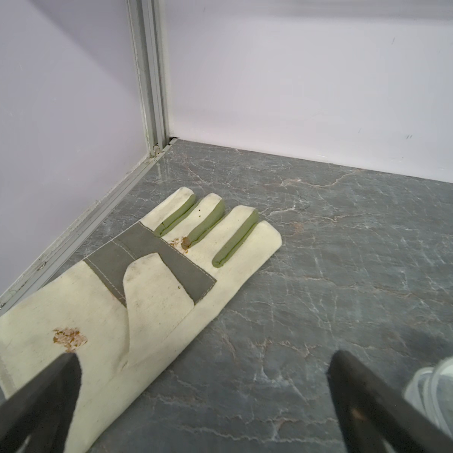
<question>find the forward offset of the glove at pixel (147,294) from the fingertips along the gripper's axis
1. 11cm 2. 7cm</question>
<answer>1. 11cm</answer>
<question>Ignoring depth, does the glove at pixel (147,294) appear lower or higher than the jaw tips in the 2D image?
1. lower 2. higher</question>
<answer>2. higher</answer>
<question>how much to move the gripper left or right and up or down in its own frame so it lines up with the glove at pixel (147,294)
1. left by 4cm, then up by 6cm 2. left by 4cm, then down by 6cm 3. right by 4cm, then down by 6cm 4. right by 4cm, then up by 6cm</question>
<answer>2. left by 4cm, then down by 6cm</answer>
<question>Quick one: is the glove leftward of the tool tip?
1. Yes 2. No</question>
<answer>1. Yes</answer>
